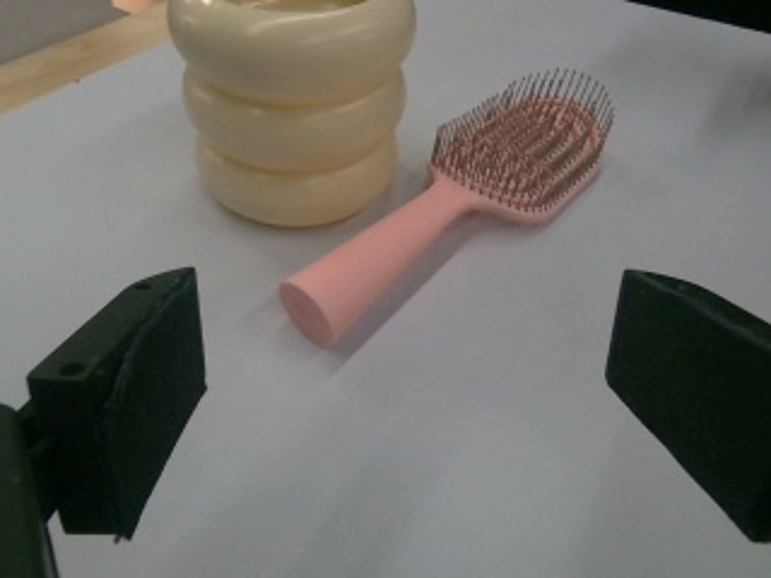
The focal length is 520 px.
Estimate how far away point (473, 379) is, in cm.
20.6
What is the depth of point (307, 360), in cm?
20.8
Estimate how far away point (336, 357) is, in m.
0.209
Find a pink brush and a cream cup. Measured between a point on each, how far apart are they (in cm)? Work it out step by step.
Pink brush: at (516, 150), depth ≈ 28.6 cm
Cream cup: at (285, 51), depth ≈ 18.7 cm
Offset in the image plane ≈ 11.5 cm
Depth offset = 28.6 - 18.7 = 9.9 cm
Total distance = sqrt(offset in the image plane^2 + depth offset^2) = sqrt(11.5^2 + 9.9^2) = 15.2 cm
